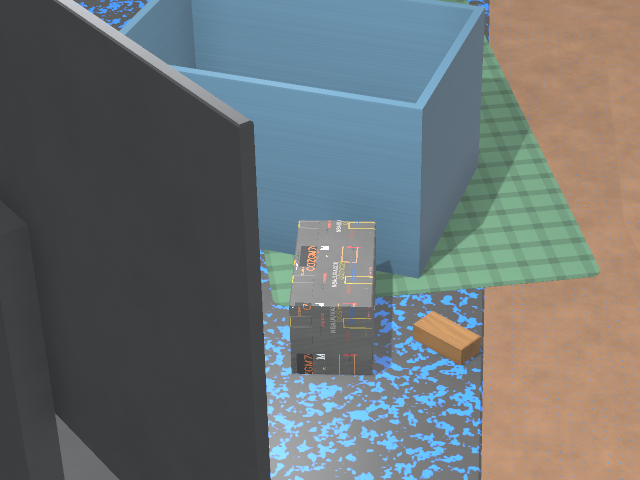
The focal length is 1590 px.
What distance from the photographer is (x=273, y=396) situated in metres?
1.265

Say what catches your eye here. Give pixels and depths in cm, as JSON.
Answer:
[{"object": "block", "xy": [446, 337], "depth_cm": 129.6}]

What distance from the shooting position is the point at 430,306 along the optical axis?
1361 millimetres

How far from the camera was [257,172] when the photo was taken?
1392mm

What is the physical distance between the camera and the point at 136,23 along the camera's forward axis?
144.0cm

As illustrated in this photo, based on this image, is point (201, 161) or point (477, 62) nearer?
point (201, 161)

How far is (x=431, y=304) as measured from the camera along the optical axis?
1.363 meters

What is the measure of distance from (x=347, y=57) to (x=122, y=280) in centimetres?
68.5

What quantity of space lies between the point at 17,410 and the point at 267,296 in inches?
14.98

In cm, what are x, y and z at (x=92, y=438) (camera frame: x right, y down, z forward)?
(-14.5, 12.7, 101.5)

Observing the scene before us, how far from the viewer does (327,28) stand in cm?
151.4

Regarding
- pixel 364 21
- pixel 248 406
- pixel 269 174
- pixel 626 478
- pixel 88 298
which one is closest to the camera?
pixel 248 406

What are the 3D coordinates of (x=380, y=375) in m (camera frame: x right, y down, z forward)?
(0.049, 0.110, 1.284)

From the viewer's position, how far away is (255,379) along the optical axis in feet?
2.606

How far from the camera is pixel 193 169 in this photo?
0.763 m

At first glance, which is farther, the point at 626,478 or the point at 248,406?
the point at 626,478

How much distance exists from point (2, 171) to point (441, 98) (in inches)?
19.28

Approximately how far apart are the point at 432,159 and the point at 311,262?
0.151m
